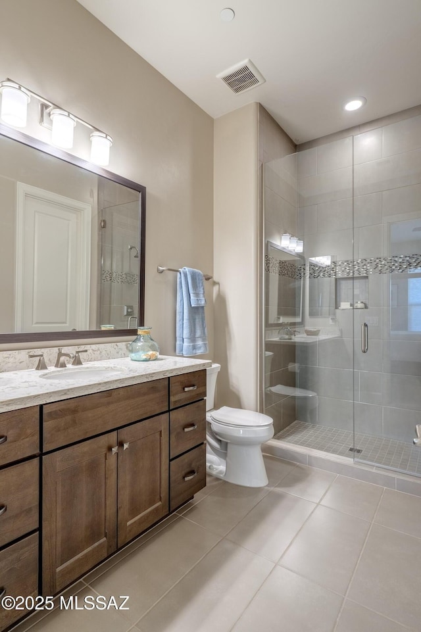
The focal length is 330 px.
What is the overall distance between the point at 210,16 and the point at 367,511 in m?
2.92

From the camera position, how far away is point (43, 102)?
1.59 metres

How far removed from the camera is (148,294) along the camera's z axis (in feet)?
7.26

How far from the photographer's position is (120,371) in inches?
64.9

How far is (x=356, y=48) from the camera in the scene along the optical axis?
209 cm

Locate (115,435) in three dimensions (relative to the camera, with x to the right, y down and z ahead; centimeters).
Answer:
(-39, 48, 135)

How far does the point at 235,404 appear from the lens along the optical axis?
8.89 ft

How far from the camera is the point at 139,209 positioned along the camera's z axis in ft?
7.00

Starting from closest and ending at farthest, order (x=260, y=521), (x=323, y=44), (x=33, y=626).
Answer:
(x=33, y=626), (x=260, y=521), (x=323, y=44)

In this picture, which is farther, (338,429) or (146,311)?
(338,429)

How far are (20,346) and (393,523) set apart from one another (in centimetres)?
207

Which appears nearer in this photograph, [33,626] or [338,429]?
[33,626]

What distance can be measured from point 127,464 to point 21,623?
593 mm

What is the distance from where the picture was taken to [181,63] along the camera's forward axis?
88.0 inches

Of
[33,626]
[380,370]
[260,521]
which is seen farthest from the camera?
[380,370]

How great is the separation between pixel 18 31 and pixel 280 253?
2142 millimetres

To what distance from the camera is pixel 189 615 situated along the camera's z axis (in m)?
1.19

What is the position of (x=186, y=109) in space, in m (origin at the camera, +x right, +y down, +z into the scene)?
(-0.19, -1.60, 2.56)

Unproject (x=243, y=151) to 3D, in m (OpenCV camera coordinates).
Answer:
(0.26, -1.34, 2.69)

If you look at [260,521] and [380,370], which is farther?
[380,370]

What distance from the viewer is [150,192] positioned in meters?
2.23

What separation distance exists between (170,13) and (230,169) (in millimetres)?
1097

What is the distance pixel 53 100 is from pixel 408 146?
2564 millimetres
